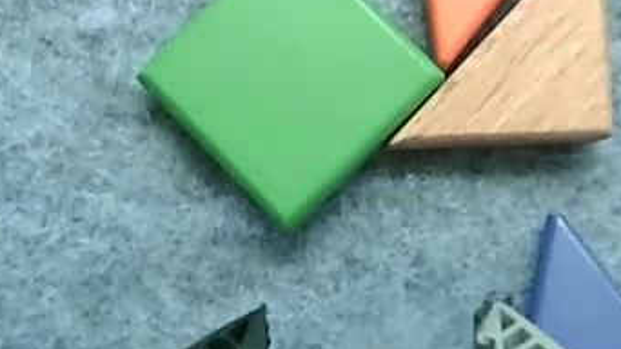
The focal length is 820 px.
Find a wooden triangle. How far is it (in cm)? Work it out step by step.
Position in the image: (536, 69)
Opposite edges: (492, 31), (604, 135)
Size in pixels = √((604 − 492)² + (135 − 31)²) = 153 px
True size ≈ 2.4 cm
Distance from the camera = focal length × true size ÷ size in pixels = 820 × 2.4 ÷ 153 = 12.9 cm
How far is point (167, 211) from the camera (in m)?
0.136
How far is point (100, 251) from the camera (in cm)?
13.6
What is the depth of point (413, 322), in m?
0.134
